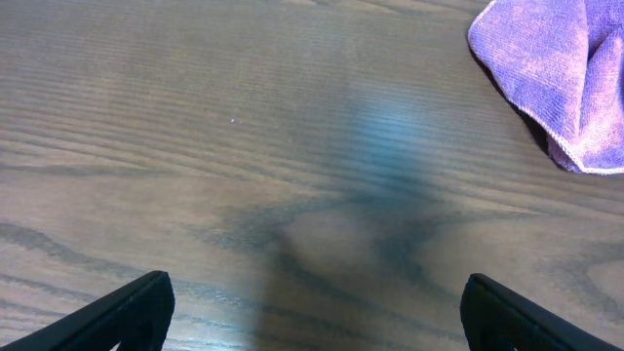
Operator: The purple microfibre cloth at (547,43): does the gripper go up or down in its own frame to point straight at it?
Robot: Up.
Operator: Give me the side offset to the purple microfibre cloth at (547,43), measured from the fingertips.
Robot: 0.180 m to the right.
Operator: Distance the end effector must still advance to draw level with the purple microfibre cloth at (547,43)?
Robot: 0.192 m.
